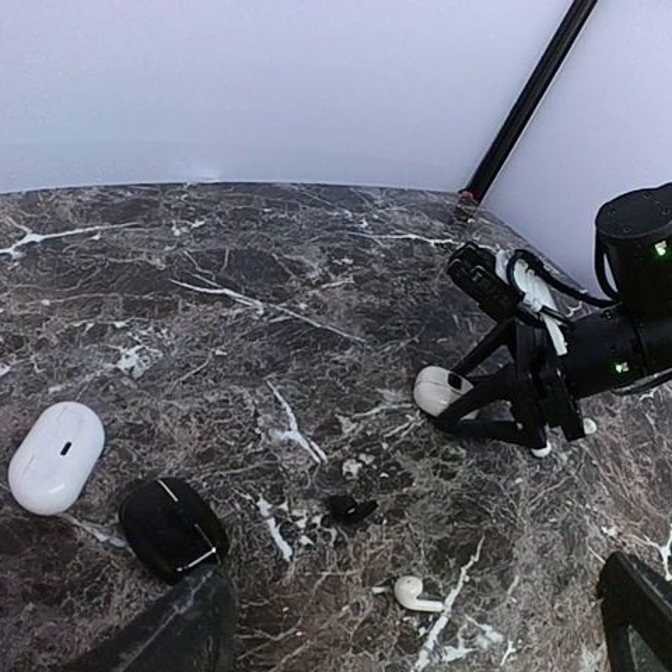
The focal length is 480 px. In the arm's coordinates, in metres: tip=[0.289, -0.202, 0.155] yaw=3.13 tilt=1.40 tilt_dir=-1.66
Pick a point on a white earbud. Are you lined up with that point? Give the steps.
White earbud: pixel (409, 587)
Where the gripper would land if lowered straight down: below the picture
Offset right in the picture ≈ 0.059 m
Offset up in the picture ≈ 0.072 m
Picture right, in the arm's axes = (cos(yaw), sin(yaw)) = (cos(3.13), sin(3.13)) = (-1.000, 0.012)
Picture up, in the arm's axes = (-sin(yaw), cos(yaw)) = (-0.012, -1.000)
Move = offset right × picture right + offset up × picture up = 0.059 × (-1.000, 0.012) + 0.072 × (-0.012, -1.000) = (-0.060, -0.071) m
Goal = tip + move = (0.289, -0.202) + (-0.060, -0.071) = (0.229, -0.273) m
Distance to move = √((-0.060)² + (-0.071)²) = 0.093 m
Lined up (within 0.02 m)? 0.093 ≥ 0.02, so no
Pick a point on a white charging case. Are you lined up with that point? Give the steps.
White charging case: pixel (53, 461)
Where the gripper would land if lowered straight down: below the picture
Offset right in the picture ≈ -0.134 m
Offset up in the picture ≈ 0.069 m
Picture right, in the arm's axes = (cos(yaw), sin(yaw)) = (cos(3.13), sin(3.13)) = (-1.000, 0.012)
Picture up, in the arm's axes = (-sin(yaw), cos(yaw)) = (-0.012, -1.000)
Move = offset right × picture right + offset up × picture up = -0.134 × (-1.000, 0.012) + 0.069 × (-0.012, -1.000) = (0.133, -0.071) m
Goal = tip + move = (0.289, -0.202) + (0.133, -0.071) = (0.422, -0.273) m
Distance to move = √(0.133² + (-0.071)²) = 0.151 m
Lined up (within 0.02 m)? 0.151 ≥ 0.02, so no
